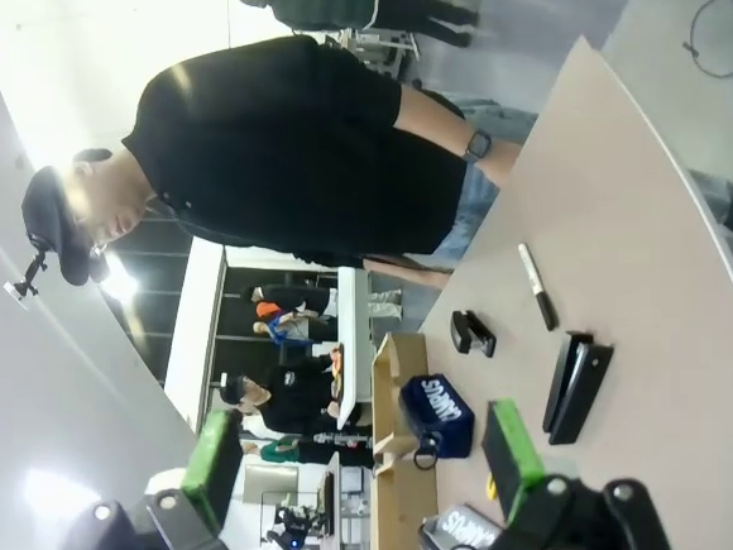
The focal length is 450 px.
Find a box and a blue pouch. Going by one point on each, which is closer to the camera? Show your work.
Box: at (399, 362), depth ≈ 95.9 cm
Blue pouch: at (439, 416), depth ≈ 74.9 cm
Comparison: 74.9 < 95.9
Closer to the camera: blue pouch
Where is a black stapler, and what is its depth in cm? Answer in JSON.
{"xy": [581, 366], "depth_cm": 39.4}
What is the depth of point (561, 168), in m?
0.48
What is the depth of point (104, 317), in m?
3.14
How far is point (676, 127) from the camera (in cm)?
102.7
